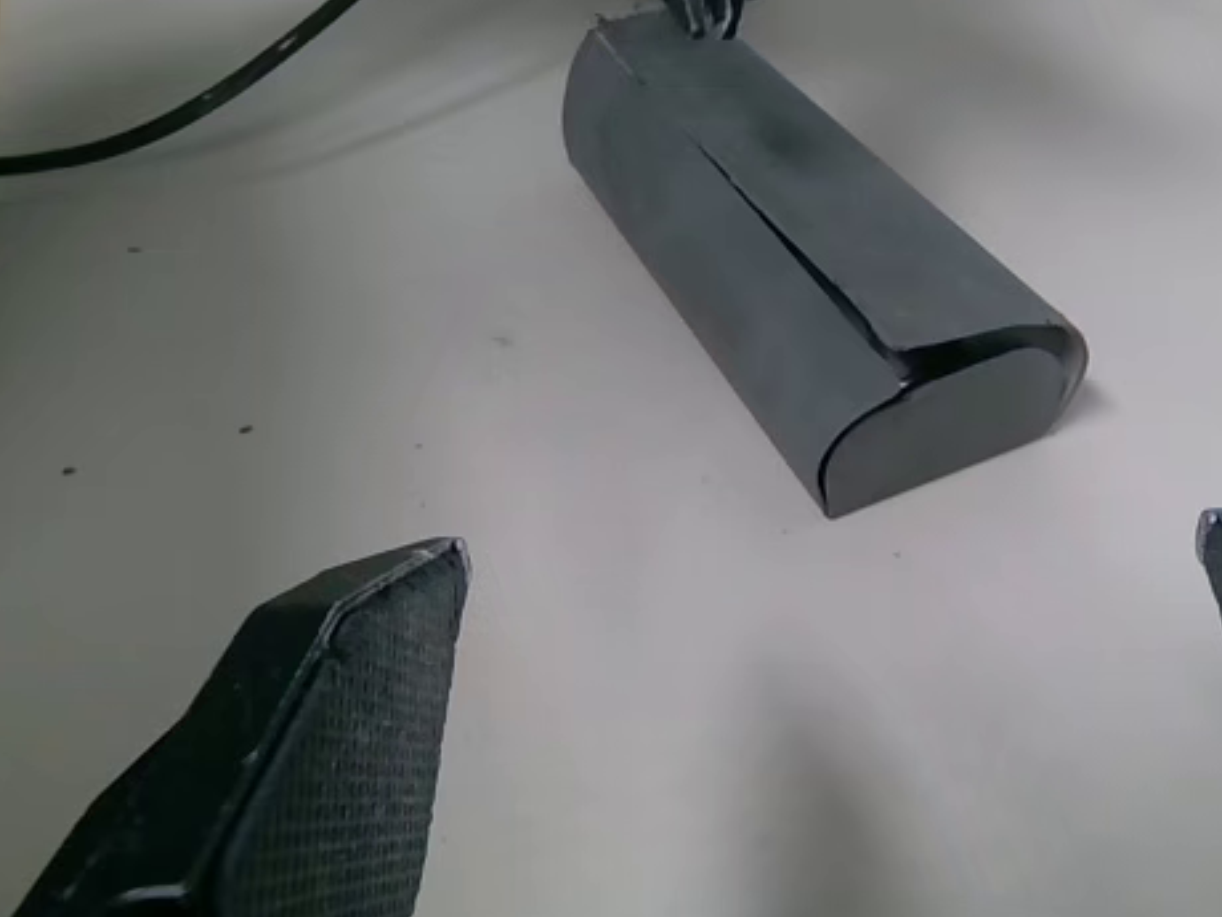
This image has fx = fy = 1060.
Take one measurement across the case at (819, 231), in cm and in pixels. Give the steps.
Physical span: about 6.1 cm
Endpoints: (710, 356), (880, 162)
Apparent span = sqrt((880 - 710)^2 + (356 - 162)^2) = 258 px
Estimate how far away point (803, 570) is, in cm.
20.3
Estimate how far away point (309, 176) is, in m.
0.297
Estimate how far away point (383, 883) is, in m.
0.075
